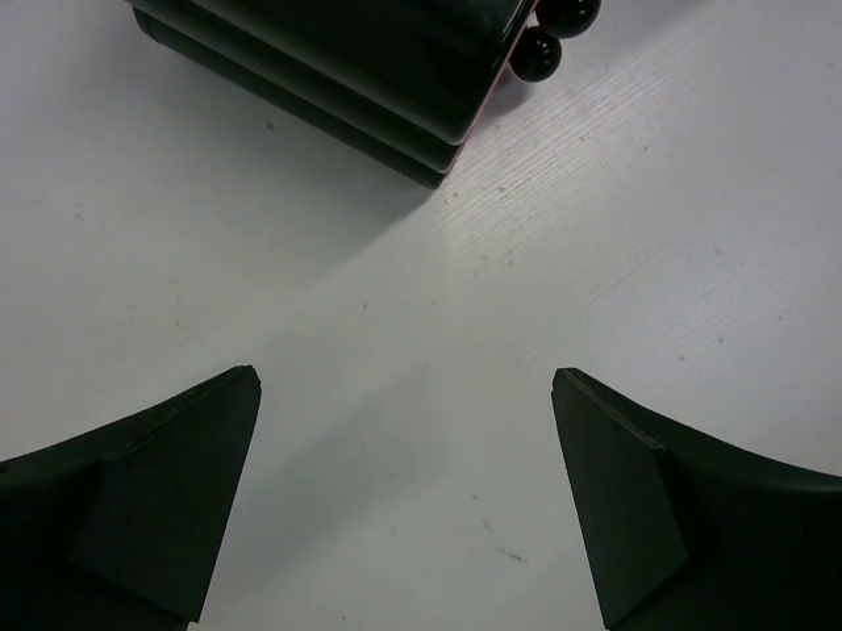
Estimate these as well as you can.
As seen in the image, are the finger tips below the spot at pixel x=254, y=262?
yes
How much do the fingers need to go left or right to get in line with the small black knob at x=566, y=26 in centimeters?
7.3 to the right
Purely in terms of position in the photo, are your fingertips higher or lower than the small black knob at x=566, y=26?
lower
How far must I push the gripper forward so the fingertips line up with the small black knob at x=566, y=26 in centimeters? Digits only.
17.7
